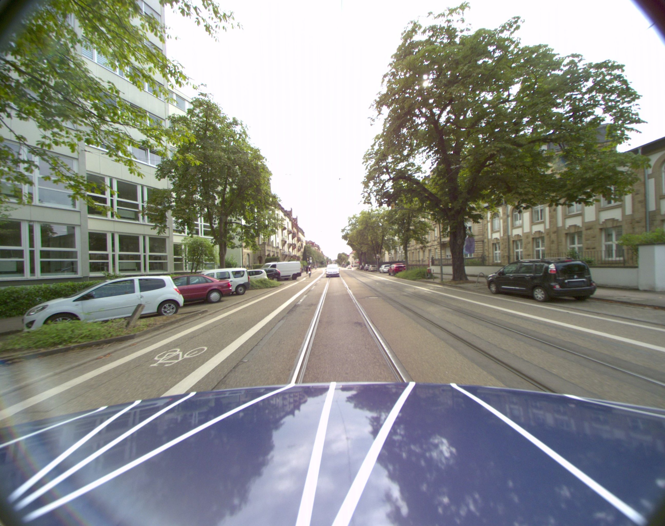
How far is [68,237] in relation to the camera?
1398 centimetres

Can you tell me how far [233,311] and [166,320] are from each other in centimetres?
232

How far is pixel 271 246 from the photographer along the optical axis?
4154cm

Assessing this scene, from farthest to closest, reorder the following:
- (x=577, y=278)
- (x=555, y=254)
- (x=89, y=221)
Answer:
(x=555, y=254)
(x=89, y=221)
(x=577, y=278)

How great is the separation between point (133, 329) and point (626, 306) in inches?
591

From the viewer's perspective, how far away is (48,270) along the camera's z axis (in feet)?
48.4

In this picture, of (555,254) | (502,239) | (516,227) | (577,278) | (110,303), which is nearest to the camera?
(110,303)

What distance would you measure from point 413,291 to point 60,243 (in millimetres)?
21822

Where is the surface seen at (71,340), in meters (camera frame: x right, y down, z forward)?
(-5.58, 1.58, 4.97)

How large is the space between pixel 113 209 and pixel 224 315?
13979 millimetres

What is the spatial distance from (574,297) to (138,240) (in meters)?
28.6

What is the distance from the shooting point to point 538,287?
29.8 ft

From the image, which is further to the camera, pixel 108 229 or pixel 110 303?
pixel 108 229

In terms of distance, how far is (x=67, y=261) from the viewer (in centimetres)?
1272

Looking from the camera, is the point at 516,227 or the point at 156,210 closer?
the point at 156,210

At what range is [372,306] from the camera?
9.01 m

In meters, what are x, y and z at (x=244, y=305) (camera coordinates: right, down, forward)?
(-4.22, 1.86, 10.99)

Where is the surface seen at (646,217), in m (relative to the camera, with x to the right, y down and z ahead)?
(18.66, -2.85, 13.93)

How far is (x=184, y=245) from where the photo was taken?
70.9 ft

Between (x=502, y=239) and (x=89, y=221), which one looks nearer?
(x=89, y=221)

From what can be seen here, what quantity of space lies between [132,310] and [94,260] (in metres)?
15.6

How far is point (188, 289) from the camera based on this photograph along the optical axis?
33.7 ft

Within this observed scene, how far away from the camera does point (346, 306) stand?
921 centimetres
